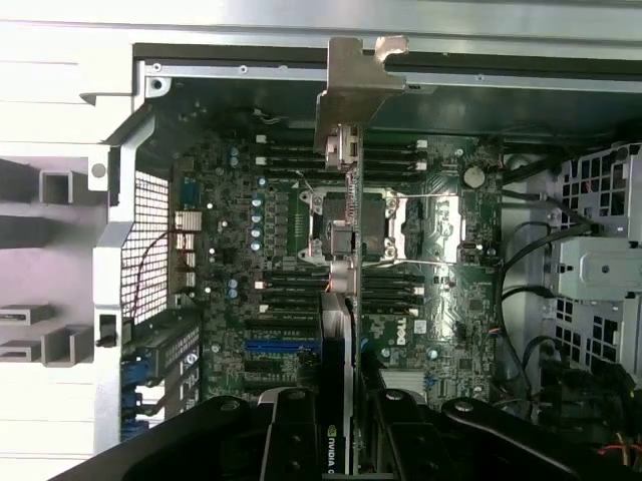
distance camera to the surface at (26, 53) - 391 mm
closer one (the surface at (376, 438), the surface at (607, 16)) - The surface at (376, 438)
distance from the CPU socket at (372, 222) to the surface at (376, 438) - 285 mm
